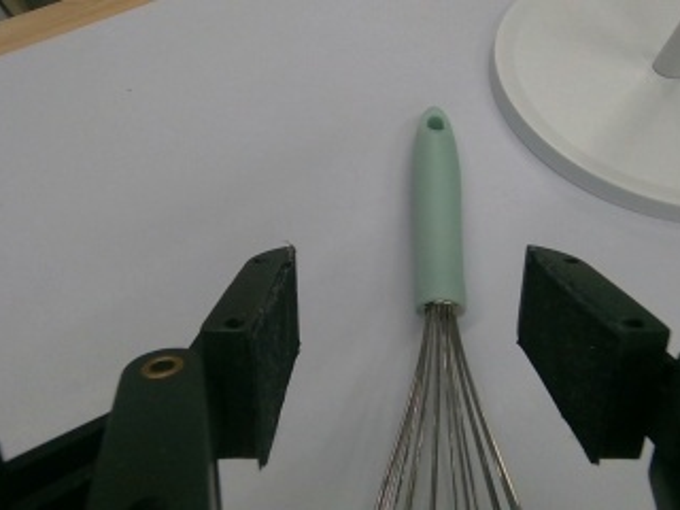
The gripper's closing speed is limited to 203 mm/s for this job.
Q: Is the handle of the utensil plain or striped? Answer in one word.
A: Plain
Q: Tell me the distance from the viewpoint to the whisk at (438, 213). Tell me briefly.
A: Approximately 8.2 inches.
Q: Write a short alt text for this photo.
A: A wire kitchen tool with a pale green handle lies on a white surface between two dark gripper jaws.
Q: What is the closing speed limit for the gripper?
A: The gripper's closing speed limit is 203 mm/s.
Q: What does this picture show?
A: It shows a whisk on a white surface between a gripper's two dark jaws, with part of a round white base at the upper right.
